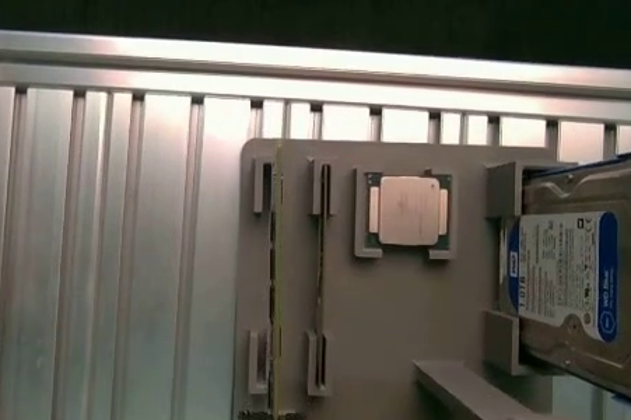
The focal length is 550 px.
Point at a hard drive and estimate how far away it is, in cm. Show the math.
Position in the image: (600, 251)
Opposite edges: (598, 164), (598, 384)
Span in the image = 384 - 164 = 220 px
True span ~ 10.1 cm
Depth = focal length * true span / span in the image = 550 * 10.1 / 220 = 25.2 cm
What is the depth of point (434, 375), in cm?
33.0
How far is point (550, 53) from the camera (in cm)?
121.7
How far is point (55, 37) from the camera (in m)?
0.368
